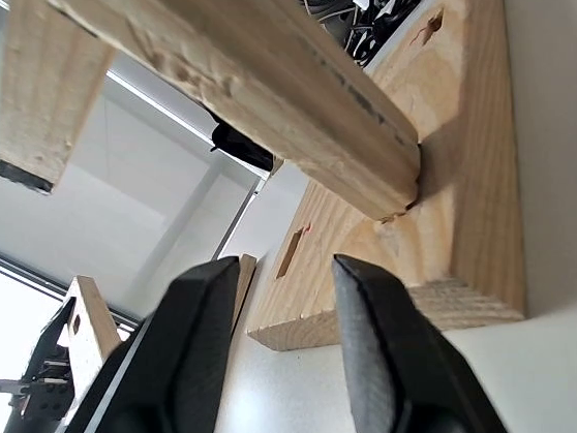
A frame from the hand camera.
The point at (410, 176) appears at a camera distance of 13 cm.
Comparing the point at (36, 413) and the point at (324, 321), the smaller distance from the camera belongs to the point at (324, 321).
The estimated depth of the point at (251, 19) from the camera is 10 cm.
As the crow flies, the point at (324, 321) to the point at (410, 176) is 8 cm.
Measured from the camera, the point at (493, 315) is 10 cm away.
